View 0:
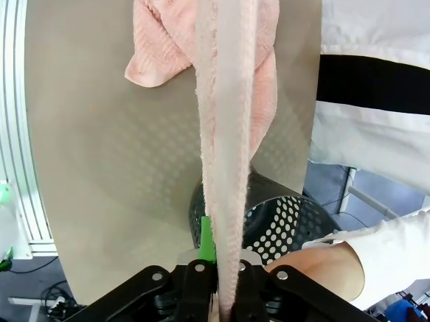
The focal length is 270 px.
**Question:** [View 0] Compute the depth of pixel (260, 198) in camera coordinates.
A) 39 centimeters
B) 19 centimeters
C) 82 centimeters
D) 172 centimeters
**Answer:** A

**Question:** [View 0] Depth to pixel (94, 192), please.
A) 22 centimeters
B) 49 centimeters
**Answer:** B

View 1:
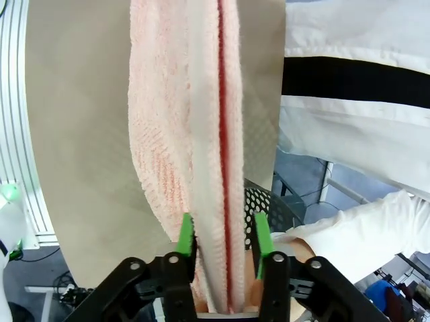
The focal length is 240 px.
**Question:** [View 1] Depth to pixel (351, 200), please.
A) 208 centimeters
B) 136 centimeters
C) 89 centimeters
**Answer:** A

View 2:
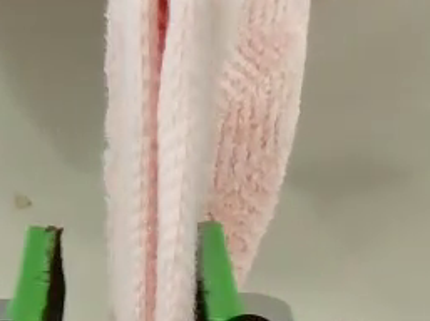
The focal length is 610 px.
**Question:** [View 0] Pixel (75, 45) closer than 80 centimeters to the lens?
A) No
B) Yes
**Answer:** B

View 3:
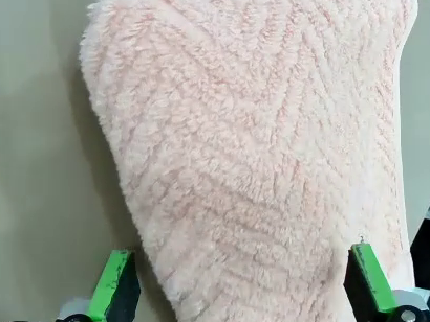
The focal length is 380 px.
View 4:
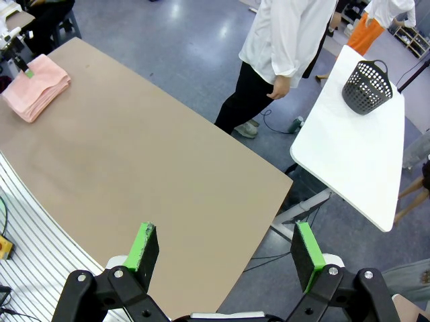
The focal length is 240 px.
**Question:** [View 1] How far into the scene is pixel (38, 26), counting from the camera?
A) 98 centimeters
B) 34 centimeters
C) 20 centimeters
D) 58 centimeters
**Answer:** B

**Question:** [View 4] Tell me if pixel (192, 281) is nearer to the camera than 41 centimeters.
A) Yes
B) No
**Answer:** B

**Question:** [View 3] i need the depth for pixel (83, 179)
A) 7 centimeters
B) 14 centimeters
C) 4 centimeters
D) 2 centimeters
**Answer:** B

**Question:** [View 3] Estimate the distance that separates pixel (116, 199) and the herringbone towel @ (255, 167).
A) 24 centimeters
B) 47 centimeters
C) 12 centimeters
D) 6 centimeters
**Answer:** D

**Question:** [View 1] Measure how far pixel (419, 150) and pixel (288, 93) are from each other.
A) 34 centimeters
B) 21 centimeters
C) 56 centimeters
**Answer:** A

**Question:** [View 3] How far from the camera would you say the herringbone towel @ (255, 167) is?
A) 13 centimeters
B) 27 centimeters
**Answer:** A

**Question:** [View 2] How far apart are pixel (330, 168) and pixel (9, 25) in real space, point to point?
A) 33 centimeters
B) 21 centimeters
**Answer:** A

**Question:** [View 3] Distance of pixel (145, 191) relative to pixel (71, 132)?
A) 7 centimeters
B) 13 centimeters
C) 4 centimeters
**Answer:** C

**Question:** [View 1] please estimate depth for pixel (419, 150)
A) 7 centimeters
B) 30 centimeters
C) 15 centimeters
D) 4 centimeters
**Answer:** B

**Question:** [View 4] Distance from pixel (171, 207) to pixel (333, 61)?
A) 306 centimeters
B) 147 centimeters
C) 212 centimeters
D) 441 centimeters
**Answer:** A

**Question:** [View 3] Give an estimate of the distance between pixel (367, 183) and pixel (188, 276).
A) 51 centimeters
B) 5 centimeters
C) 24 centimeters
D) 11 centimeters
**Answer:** D

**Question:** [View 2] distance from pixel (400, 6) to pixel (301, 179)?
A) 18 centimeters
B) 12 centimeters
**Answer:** A

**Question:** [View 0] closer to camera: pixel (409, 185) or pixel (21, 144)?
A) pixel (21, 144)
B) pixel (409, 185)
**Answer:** B

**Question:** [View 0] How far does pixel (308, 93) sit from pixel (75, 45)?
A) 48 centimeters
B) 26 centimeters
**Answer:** A

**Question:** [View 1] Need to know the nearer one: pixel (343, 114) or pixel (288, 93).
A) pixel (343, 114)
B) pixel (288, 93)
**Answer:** A

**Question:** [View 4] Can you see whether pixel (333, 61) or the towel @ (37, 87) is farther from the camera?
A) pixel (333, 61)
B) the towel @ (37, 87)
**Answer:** A

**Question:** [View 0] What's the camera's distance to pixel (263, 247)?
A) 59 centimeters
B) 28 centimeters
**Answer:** A

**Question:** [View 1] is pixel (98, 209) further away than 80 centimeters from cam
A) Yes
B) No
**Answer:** B

